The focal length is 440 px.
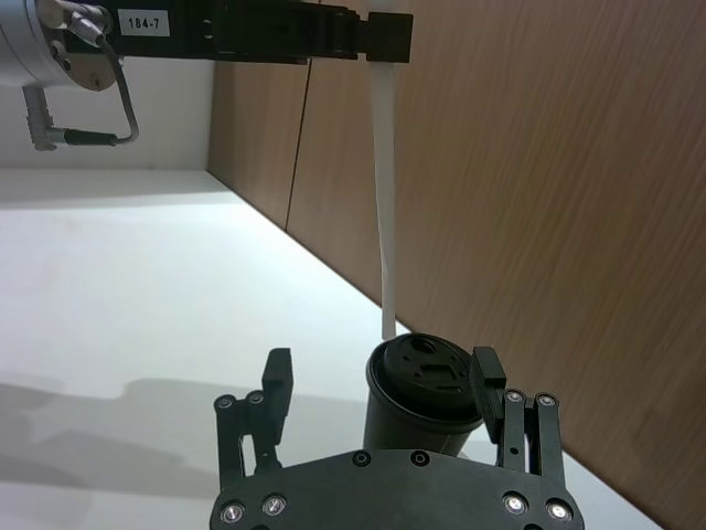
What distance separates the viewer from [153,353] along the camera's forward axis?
416 mm

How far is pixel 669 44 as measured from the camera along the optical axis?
309 millimetres

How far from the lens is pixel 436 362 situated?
30.7cm

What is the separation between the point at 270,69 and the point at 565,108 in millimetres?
524

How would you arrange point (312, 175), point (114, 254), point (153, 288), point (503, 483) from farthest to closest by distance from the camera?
point (312, 175), point (114, 254), point (153, 288), point (503, 483)

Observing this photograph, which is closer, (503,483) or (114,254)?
(503,483)

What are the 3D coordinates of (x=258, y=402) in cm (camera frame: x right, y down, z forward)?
(-3.4, 4.8, 15.2)

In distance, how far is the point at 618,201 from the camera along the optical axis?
0.347 m

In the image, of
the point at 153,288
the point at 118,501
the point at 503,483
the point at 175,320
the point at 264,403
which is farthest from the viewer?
the point at 153,288

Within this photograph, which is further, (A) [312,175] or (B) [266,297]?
(A) [312,175]

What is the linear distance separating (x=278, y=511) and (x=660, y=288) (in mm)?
342

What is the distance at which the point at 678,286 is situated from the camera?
0.322 metres

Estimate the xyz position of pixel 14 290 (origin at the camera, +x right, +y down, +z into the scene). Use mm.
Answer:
(-367, 27, 462)

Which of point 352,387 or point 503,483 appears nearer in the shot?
point 503,483

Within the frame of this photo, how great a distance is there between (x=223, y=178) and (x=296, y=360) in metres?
0.598

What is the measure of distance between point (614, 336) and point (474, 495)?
315 mm

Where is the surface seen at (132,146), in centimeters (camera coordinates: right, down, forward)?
(-45.0, -24.2, 87.2)

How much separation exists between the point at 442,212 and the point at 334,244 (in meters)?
0.211

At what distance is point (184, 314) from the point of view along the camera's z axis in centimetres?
48.4

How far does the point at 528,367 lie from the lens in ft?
1.400

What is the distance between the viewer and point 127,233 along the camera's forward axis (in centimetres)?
63.2

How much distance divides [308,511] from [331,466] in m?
0.014

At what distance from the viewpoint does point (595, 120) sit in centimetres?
35.2
